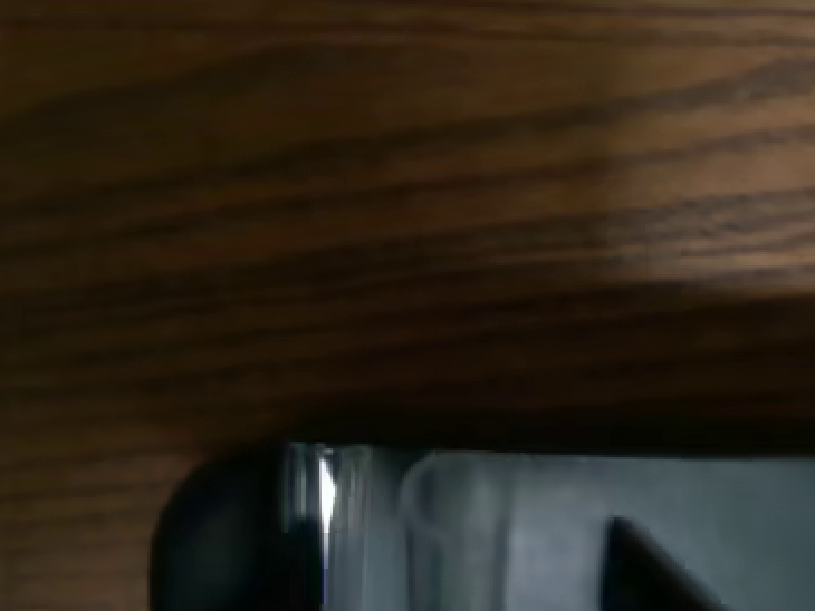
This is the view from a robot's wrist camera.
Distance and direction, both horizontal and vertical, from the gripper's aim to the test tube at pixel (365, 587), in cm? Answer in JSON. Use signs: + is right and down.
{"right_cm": -2.1, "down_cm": 4.7}
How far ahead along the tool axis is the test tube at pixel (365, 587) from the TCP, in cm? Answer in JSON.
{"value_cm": 3.7}
